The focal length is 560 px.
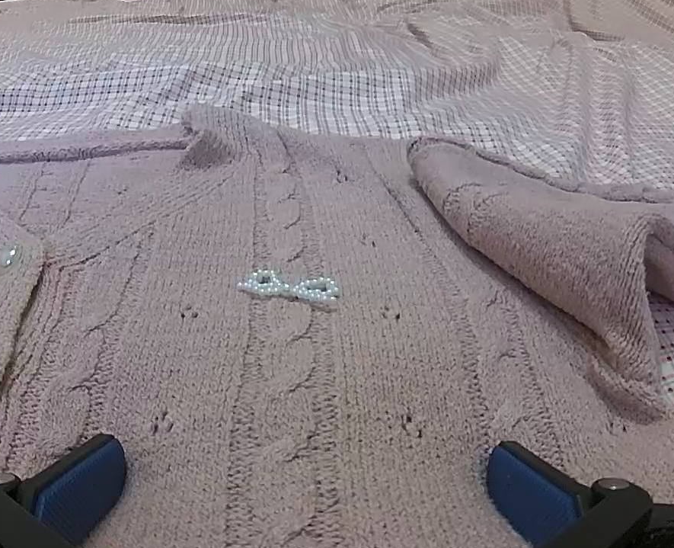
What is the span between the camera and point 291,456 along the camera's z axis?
0.142 metres

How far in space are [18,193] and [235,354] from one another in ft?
0.593

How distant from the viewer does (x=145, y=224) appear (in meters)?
0.245

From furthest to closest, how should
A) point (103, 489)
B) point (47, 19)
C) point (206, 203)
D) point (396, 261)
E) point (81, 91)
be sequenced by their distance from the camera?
1. point (47, 19)
2. point (81, 91)
3. point (206, 203)
4. point (396, 261)
5. point (103, 489)

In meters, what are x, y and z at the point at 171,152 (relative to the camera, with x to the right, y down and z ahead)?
(-0.096, -0.072, 0.320)

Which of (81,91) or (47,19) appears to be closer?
(81,91)

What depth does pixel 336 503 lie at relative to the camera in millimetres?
129

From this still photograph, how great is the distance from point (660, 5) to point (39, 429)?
112.9 centimetres

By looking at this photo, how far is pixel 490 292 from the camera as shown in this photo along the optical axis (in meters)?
0.208

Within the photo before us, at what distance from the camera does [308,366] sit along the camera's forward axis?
17.2 cm

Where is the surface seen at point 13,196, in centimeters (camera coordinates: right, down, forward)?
(-17.1, -4.5, 26.7)

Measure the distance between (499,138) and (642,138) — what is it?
0.485 ft

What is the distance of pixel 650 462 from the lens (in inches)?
5.63

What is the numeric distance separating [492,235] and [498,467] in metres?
0.106

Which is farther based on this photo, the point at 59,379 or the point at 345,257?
the point at 345,257

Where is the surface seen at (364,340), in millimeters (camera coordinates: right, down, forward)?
(9, 21, 184)

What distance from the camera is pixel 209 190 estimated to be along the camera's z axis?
27.7cm

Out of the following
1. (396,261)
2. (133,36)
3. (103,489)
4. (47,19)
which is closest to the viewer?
(103,489)

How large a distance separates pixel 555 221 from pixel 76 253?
0.190 meters

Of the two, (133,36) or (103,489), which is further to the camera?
(133,36)

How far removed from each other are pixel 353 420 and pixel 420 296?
66 mm

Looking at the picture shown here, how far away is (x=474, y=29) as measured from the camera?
2.235ft

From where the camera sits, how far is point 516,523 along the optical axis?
0.120 metres
